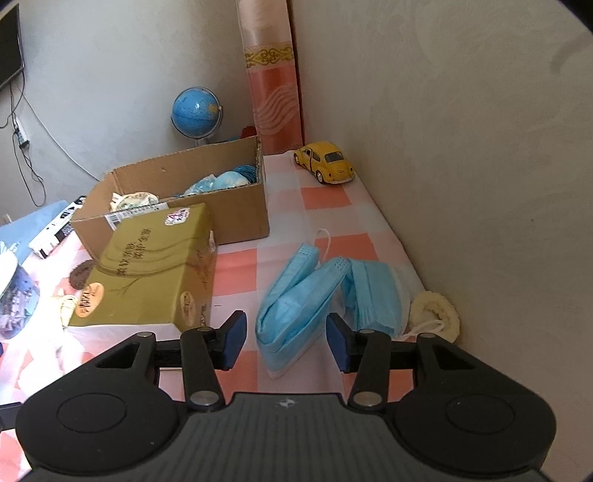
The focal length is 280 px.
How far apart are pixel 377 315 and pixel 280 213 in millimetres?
192

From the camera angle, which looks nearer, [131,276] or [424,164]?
[131,276]

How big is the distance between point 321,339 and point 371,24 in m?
0.302

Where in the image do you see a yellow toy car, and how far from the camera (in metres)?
(326, 161), 0.344 metres

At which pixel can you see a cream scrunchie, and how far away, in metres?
(437, 312), 0.174 metres

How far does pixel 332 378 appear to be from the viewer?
0.164 m

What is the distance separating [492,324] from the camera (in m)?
0.131

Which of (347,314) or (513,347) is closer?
(513,347)

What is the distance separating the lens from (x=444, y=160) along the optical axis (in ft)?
0.541

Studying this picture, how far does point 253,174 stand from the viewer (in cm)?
35.2

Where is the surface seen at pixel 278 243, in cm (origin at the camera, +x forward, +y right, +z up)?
(27.4, -1.0, 1.1)

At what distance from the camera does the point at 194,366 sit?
0.068 meters

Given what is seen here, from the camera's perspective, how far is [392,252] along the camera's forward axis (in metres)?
0.246

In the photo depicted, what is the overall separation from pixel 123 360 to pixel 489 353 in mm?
191

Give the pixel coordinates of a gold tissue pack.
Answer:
(148, 267)

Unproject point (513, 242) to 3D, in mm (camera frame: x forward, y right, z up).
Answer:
(111, 119, 6)

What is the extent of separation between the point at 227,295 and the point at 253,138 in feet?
0.701

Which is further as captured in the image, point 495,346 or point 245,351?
point 245,351

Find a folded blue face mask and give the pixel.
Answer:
(293, 304)

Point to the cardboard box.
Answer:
(222, 208)

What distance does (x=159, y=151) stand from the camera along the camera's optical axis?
115.8cm

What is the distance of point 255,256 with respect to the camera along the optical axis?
262 millimetres
